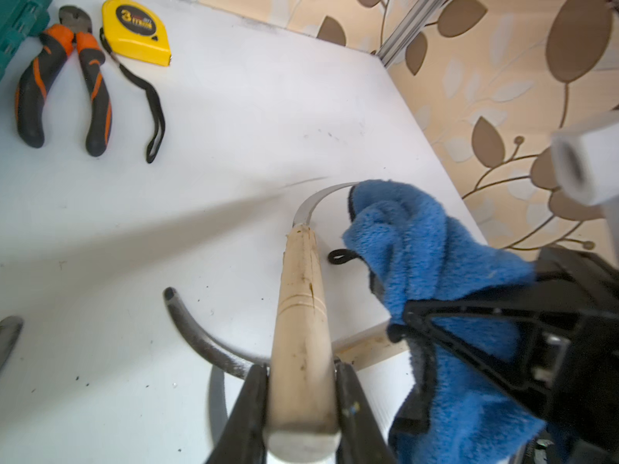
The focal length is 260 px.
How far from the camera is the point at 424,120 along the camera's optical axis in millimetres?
674

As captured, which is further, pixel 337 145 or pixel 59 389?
pixel 337 145

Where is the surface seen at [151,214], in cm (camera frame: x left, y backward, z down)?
(13.6, -21.9, -1.4)

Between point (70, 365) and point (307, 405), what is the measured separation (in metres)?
0.175

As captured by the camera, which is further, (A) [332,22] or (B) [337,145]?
(A) [332,22]

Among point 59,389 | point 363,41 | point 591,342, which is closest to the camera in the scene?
point 591,342

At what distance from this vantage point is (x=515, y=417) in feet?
0.497

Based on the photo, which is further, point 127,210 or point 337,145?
point 337,145

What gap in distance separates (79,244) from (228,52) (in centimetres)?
30.1

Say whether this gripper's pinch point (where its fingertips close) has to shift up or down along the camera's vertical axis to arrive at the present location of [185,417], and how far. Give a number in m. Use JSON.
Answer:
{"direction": "down", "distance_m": 0.072}

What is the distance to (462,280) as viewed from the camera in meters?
0.151

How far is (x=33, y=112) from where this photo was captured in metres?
0.181

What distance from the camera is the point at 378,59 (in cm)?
64.4

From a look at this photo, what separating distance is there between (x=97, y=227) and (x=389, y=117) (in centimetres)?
52.9

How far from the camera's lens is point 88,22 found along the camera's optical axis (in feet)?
0.781

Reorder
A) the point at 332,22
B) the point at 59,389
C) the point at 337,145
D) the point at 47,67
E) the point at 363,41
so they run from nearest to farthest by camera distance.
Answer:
the point at 59,389 < the point at 47,67 < the point at 337,145 < the point at 332,22 < the point at 363,41

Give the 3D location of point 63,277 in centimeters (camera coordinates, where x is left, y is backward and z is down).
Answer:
(16.9, -17.2, 2.9)

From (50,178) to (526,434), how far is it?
350 mm

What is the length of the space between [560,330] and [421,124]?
659 millimetres

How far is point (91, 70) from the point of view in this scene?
21.7cm

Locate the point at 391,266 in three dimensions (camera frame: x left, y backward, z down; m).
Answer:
(-0.056, -0.182, 0.022)

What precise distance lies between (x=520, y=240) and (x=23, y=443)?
77.4 cm

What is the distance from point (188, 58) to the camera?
12.24 inches

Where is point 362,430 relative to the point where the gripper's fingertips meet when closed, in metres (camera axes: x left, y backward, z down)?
(-0.015, 0.034, -0.006)

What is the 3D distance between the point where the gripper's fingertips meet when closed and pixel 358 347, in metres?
0.186

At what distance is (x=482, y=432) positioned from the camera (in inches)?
6.34

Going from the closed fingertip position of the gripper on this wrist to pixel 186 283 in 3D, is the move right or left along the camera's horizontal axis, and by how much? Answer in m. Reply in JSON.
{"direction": "left", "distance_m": 0.100}
